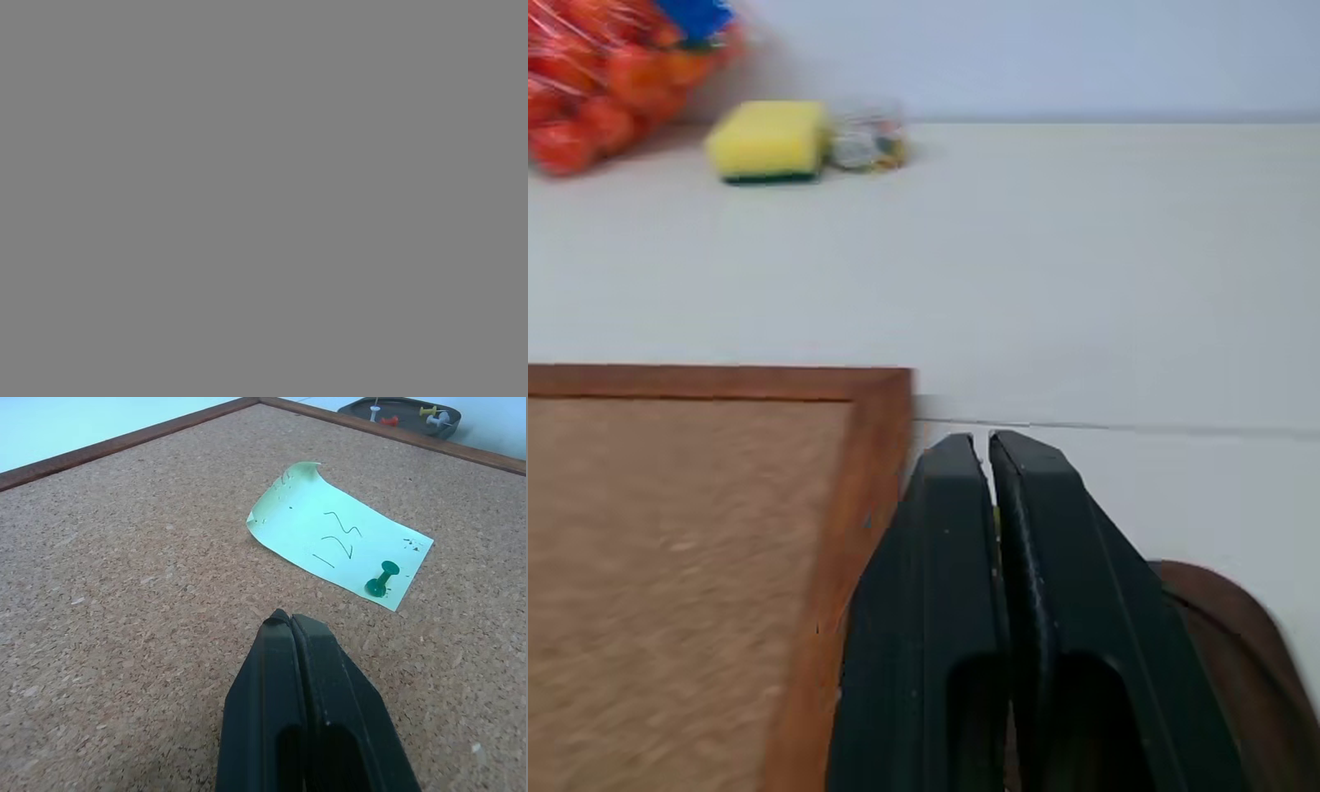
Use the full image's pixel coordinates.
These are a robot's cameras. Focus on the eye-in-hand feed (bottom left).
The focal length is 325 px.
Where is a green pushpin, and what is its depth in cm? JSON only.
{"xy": [379, 578], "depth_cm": 12.4}
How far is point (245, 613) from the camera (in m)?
0.12
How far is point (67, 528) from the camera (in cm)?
14.8
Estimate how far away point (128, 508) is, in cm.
16.1
